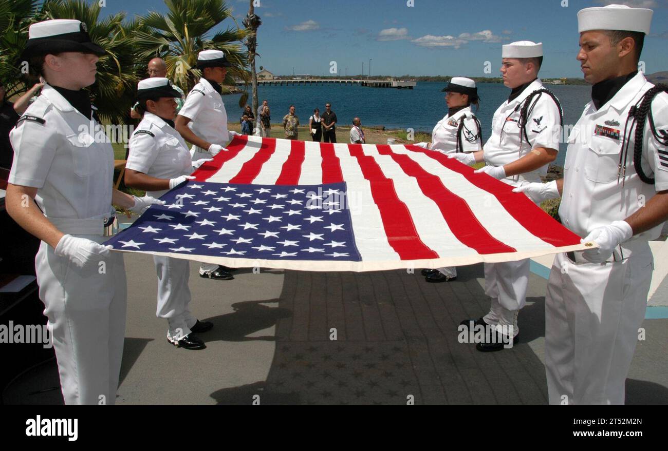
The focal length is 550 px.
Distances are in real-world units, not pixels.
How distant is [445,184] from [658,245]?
3.60 meters

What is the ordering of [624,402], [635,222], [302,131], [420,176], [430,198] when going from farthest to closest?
[302,131] > [420,176] > [430,198] > [624,402] > [635,222]

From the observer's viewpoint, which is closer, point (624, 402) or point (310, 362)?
point (624, 402)

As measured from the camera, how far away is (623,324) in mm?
2662

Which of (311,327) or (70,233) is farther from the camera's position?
(311,327)

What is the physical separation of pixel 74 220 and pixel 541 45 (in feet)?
11.9

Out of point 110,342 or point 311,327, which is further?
point 311,327

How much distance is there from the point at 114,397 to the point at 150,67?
14.1ft

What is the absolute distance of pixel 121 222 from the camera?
24.6ft

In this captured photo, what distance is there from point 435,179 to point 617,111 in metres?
1.74

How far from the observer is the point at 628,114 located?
257cm

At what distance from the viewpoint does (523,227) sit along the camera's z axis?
3.00m

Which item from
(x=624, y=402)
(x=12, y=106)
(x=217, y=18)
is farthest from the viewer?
(x=217, y=18)

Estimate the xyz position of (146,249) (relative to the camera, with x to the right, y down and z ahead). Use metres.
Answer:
(-0.90, 0.11, 2.64)

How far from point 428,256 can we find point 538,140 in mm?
1936

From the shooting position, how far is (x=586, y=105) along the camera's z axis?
10.3 feet

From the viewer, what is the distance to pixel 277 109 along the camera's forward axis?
78062 millimetres

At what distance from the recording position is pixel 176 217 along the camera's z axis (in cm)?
326

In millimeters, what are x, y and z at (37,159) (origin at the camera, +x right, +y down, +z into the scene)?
(-1327, -297, 2469)

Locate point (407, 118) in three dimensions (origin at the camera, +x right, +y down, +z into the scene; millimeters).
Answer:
(7838, -11496, 59000)

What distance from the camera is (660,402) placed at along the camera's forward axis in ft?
11.7
